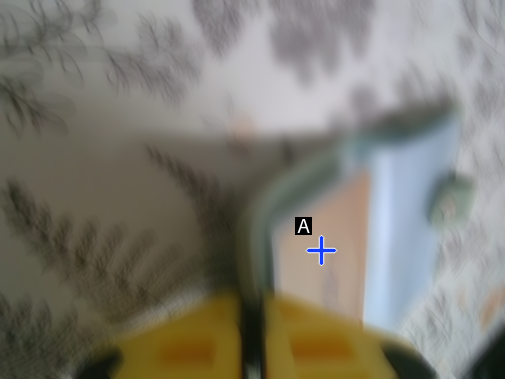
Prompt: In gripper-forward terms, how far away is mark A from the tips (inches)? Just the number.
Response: 0.6

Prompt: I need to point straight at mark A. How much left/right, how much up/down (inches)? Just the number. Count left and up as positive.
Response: (-0.8, 0.3)

